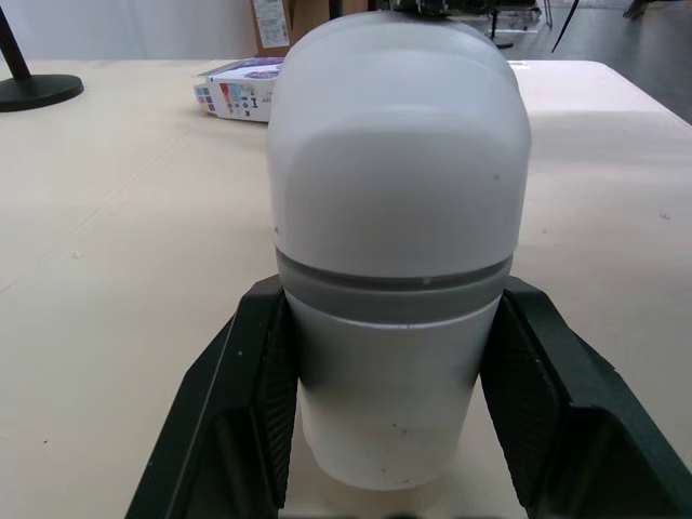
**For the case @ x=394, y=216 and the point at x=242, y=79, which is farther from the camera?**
the point at x=242, y=79

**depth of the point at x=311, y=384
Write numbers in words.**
eighty-three millimetres

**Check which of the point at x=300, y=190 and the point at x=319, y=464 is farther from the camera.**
the point at x=319, y=464

